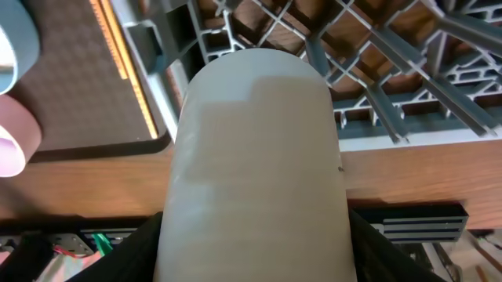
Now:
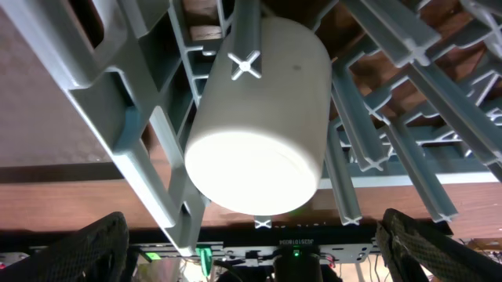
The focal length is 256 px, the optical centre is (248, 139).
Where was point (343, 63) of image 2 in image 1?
[315, 35]
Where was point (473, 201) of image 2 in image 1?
[482, 178]
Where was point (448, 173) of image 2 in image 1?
[431, 132]
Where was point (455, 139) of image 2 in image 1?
[430, 98]
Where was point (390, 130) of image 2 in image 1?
[368, 93]
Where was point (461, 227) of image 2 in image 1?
[480, 212]
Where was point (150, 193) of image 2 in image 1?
[170, 115]
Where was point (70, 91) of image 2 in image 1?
[125, 27]
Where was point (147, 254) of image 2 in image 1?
hidden
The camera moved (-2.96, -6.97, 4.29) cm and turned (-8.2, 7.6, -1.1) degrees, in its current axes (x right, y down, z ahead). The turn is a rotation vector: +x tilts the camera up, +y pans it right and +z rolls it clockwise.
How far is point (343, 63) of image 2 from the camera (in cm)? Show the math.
Same point in image 1: (315, 35)
Lens distortion: small
Corrected for the turn = (315, 35) rotated by (8.2, -7.6, 1.1) degrees = (286, -6)
Parallax in y = -6 - 63 = -69 px
Pixels from centre = -6 - 139 = -145 px
Depth = (focal length × move down - pixels from centre × move ahead) / parallax = (256 × (-6.97) - (-145) × 4.29) / (-69) = (-1784.32 - (-622.05)) / (-69) = -1162.27 / (-69) = 16.8 cm
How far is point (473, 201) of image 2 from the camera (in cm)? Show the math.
Same point in image 1: (482, 178)
Lens distortion: small
Corrected for the turn = (482, 178) rotated by (8.2, -7.6, 1.1) degrees = (424, 143)
Parallax in y = 143 - 201 = -58 px
Pixels from centre = 143 - 139 = 4 px
Depth = (focal length × move down - pixels from centre × move ahead) / parallax = (256 × (-6.97) - 4 × 4.29) / (-58) = (-1784.32 - 17.16) / (-58) = -1801.48 / (-58) = 31.1 cm
